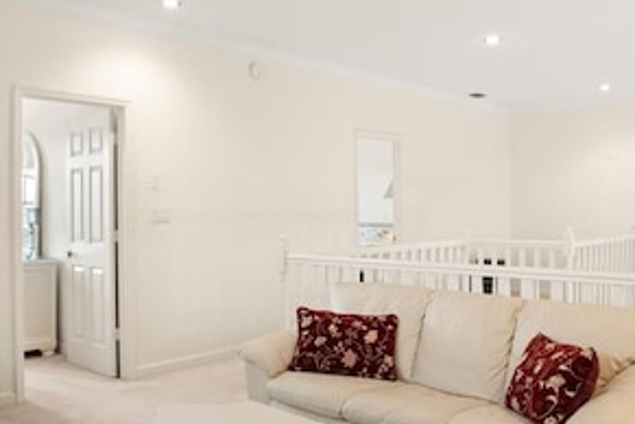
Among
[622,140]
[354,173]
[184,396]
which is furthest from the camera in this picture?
[622,140]

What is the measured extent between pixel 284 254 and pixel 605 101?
5.50 meters

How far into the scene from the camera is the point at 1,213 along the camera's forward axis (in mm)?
4095

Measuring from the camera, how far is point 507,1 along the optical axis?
14.2 feet

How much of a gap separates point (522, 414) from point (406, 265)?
4.59 ft

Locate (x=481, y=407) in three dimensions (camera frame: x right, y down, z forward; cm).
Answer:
(70, 84, 272)

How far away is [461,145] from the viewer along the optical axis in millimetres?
7915

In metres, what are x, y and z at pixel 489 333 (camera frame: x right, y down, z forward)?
(0.81, 0.57, 2.96)

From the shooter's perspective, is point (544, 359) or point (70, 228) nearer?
point (544, 359)

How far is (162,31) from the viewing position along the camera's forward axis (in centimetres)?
491

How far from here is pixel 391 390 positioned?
302cm

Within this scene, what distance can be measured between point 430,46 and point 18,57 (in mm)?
3273

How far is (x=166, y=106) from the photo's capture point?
16.2ft

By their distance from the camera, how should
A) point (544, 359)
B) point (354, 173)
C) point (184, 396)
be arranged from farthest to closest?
point (354, 173) > point (184, 396) > point (544, 359)

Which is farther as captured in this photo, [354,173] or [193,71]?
[354,173]

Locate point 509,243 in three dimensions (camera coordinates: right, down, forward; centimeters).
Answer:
(181, 30, 593)

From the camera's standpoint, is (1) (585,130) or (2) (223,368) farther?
(1) (585,130)

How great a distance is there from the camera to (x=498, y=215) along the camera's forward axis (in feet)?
28.2

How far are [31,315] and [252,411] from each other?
144 inches

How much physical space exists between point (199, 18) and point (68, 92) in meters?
1.10

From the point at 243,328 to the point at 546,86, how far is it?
14.5ft

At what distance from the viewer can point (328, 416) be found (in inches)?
118

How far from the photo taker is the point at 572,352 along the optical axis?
250 cm
